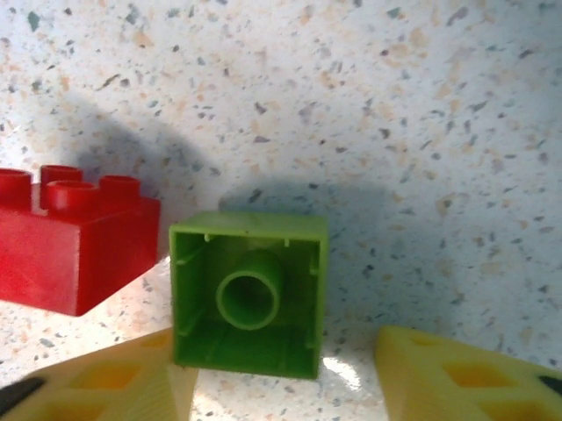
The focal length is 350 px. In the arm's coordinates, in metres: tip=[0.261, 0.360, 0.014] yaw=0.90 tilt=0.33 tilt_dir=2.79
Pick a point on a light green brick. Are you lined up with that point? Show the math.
Light green brick: pixel (249, 294)
Where the gripper would land: (287, 341)
Error right in the picture ≈ -0.008 m
Error up in the picture ≈ 0.015 m
Picture right, in the arm's axes = (cos(yaw), sin(yaw)) = (cos(0.90), sin(0.90)) = (0.622, 0.783)
Picture up, in the arm's axes = (-sin(yaw), cos(yaw)) = (-0.783, 0.622)
Move = error right * picture right + error up * picture up = -0.008 * (0.622, 0.783) + 0.015 * (-0.783, 0.622) = (-0.017, 0.003) m
New position = tip + move = (0.261, 0.360) + (-0.017, 0.003) = (0.244, 0.363) m
Distance to move = sqrt((-0.017)^2 + 0.003^2) = 0.017 m
Lined up (within 0.02 m)? 0.017 < 0.02, so yes
